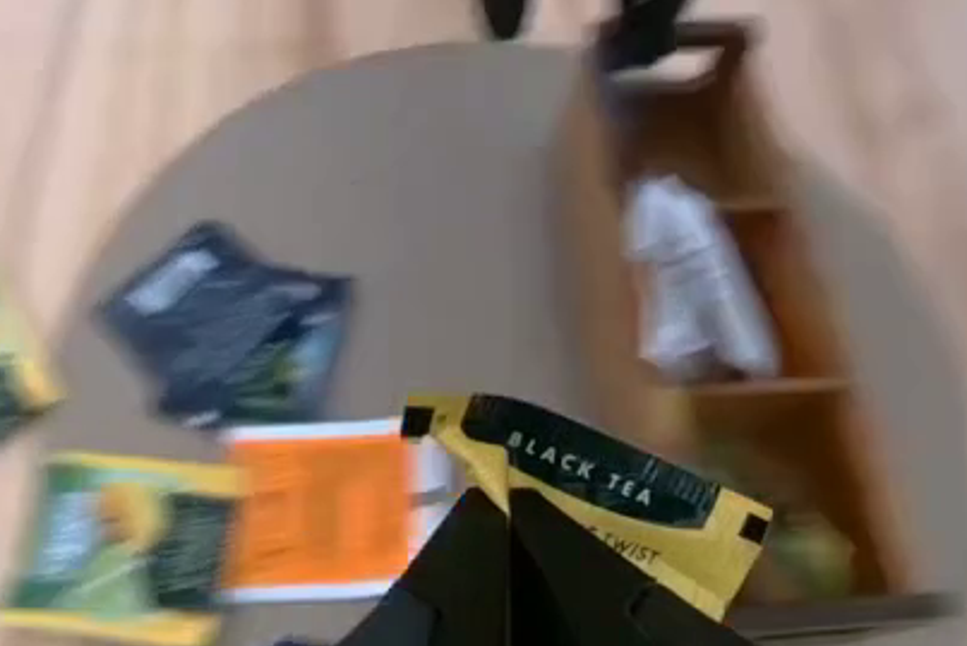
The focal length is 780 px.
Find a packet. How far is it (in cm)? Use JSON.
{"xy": [130, 515], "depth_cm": 28.1}
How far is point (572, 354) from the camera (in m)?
0.33
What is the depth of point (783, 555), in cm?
23.5
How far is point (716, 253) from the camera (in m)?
0.27
